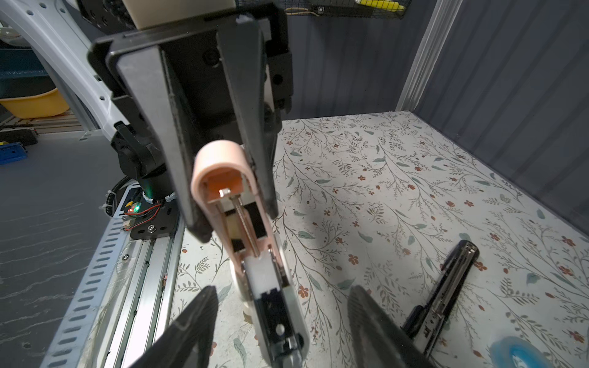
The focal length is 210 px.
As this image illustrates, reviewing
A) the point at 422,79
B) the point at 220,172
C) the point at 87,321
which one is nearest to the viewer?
the point at 220,172

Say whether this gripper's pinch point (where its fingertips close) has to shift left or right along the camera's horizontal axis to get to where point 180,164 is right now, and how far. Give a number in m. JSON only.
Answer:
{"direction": "left", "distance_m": 0.037}

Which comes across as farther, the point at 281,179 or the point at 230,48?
the point at 281,179

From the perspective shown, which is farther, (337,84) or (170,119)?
(337,84)

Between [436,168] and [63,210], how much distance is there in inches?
31.25

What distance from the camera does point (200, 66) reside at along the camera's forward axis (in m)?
0.105

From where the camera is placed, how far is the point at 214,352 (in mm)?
244

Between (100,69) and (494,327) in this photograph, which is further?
(494,327)

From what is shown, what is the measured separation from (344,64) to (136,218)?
665mm

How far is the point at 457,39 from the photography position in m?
0.593

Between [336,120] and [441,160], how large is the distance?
0.303 meters

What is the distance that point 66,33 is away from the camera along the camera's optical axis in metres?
0.274

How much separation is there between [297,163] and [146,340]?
0.391 meters

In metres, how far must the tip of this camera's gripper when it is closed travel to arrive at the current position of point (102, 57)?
0.138

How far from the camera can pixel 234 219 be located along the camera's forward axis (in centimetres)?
8.8

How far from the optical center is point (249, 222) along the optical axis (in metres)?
0.089

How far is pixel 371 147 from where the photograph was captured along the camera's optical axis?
0.562 meters

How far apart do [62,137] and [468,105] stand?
112.0 centimetres

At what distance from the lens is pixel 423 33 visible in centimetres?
64.1

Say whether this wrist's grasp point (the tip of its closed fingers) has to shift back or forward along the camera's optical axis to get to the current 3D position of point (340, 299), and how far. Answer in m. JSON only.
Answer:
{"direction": "forward", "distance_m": 0.194}

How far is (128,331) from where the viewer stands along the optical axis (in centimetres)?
25.7

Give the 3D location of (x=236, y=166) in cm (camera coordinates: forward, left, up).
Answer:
(7.0, 1.6, 0.4)

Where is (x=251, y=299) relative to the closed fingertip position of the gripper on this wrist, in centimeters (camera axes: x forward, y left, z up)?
(0.6, 1.5, -0.5)

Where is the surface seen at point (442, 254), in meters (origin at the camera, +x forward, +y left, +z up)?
(0.340, -0.262, -0.118)

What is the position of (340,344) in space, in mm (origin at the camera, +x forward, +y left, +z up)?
(252, -69, -189)

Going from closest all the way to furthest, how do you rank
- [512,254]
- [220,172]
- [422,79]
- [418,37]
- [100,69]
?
[220,172], [100,69], [512,254], [418,37], [422,79]

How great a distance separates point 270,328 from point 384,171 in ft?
1.539
